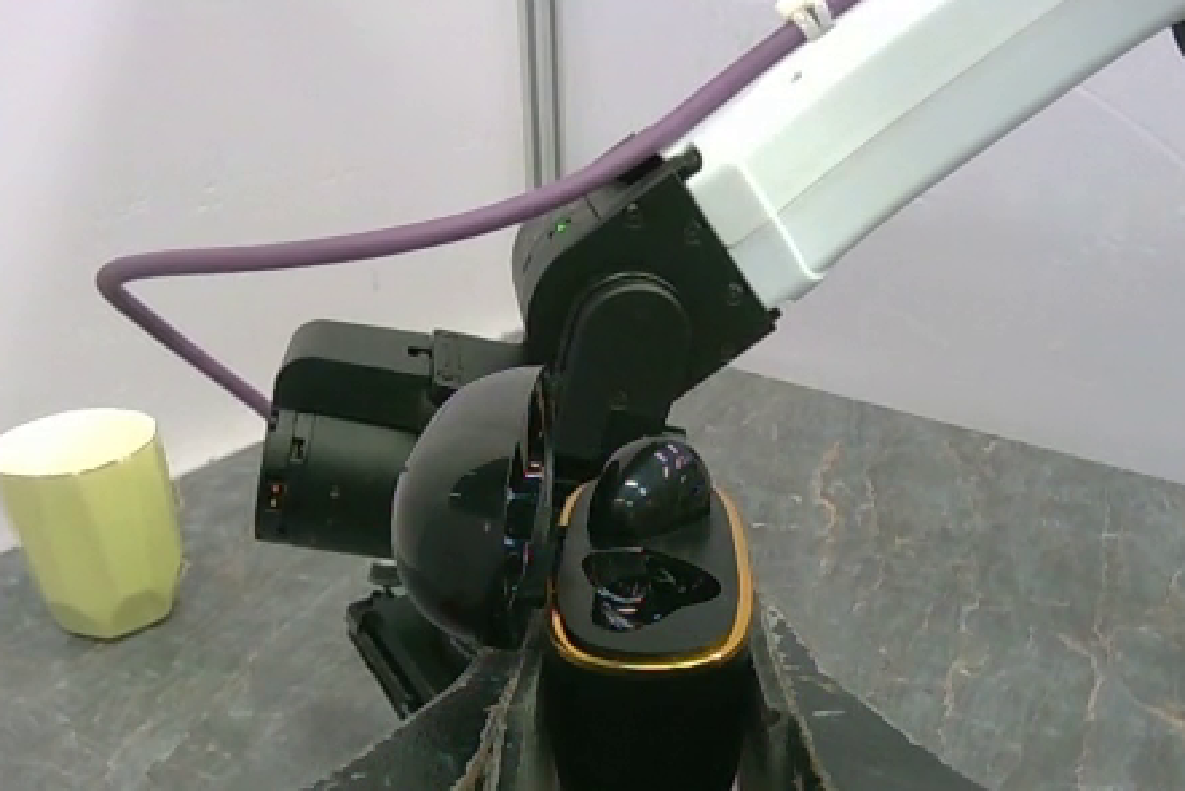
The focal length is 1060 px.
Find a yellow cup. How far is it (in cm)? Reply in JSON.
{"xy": [81, 473], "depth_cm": 52.8}
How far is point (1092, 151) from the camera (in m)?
0.758
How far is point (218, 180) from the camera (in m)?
0.761
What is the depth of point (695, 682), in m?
0.108
